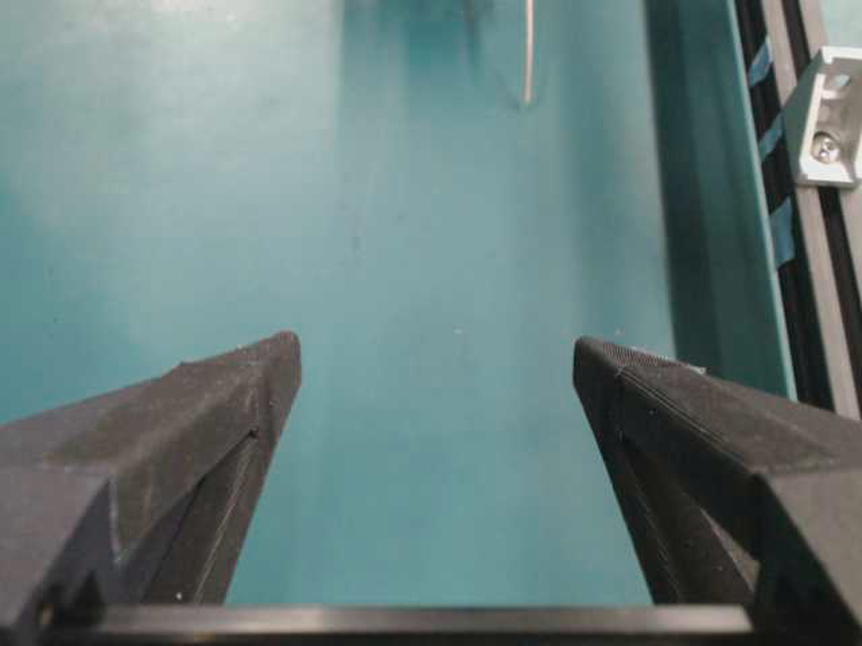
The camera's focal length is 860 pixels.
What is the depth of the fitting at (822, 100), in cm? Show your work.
Physical size ≈ 3.8 cm
Opposite edges: (822, 47), (822, 186)
Size in pixels = 186 - 47 = 139 px
Depth = focal length × physical size / size in pixels = 860 × 3.8 / 139 = 23.5 cm
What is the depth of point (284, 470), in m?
0.24
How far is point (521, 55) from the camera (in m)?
0.31
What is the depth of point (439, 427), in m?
0.25
